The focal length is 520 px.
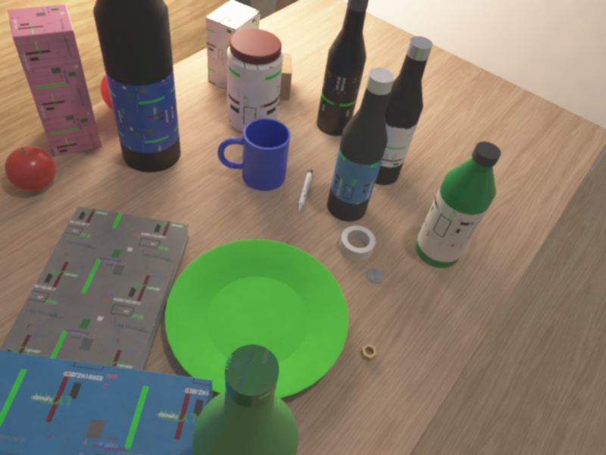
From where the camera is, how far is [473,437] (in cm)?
130.4

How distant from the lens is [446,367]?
2.081 ft

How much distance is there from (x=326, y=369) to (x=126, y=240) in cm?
30.2

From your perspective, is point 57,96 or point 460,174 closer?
point 460,174

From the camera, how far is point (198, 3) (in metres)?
1.365

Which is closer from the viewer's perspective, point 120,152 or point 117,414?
point 117,414

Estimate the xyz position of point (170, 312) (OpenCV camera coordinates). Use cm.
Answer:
(-15.7, 10.0, 61.5)

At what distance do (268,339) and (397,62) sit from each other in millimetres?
673

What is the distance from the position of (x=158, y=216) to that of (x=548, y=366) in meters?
1.216

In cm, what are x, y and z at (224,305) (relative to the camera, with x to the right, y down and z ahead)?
(-9.8, 9.7, 64.9)

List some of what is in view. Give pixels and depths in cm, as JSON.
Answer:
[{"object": "bottle", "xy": [458, 208], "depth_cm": 64.0}, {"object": "jar", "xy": [253, 76], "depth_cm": 77.4}, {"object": "box", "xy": [55, 76], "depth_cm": 69.1}]

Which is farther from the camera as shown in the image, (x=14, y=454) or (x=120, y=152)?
(x=120, y=152)

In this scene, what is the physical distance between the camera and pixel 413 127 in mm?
744

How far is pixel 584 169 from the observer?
904 millimetres

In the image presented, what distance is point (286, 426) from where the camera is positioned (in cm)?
35.9

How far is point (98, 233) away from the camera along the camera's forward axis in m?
0.672

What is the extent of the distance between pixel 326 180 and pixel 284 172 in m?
0.073

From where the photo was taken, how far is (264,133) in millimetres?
783
